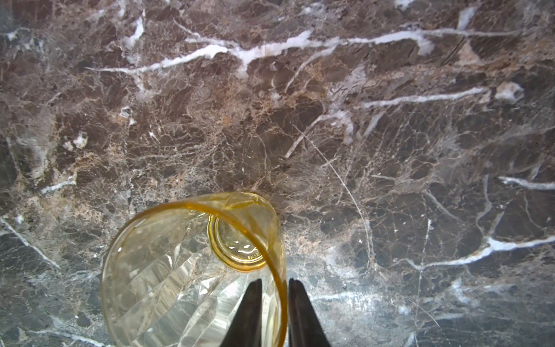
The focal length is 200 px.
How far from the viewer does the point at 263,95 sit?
16.1cm

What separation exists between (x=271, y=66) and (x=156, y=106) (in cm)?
10.4

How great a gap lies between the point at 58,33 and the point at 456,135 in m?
0.34

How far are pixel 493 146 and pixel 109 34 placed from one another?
31.5cm

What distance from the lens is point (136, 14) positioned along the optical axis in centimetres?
16.7

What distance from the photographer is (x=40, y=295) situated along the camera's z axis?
20.2 centimetres

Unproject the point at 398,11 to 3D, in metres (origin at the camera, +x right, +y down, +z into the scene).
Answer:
(0.086, -0.108, 0.146)

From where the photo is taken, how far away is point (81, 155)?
0.601 ft

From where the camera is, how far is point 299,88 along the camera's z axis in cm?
15.7

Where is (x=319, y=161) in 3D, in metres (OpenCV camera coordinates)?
(0.034, -0.009, 0.160)

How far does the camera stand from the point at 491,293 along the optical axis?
153mm

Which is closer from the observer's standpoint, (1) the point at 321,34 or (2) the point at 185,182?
(1) the point at 321,34

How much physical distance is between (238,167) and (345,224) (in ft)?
0.32

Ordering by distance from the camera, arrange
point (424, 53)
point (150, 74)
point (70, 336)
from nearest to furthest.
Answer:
point (424, 53) < point (150, 74) < point (70, 336)

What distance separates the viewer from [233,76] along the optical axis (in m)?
0.16

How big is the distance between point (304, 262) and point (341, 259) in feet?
0.10

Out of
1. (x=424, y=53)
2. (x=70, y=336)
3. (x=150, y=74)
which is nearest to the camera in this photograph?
(x=424, y=53)

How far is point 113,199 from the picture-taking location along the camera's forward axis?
0.18m

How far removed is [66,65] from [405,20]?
0.28m

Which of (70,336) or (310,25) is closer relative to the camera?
(310,25)

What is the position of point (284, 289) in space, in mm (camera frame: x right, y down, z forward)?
(3, 48, 87)

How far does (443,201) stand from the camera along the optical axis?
0.498ft

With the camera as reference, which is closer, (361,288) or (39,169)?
(361,288)
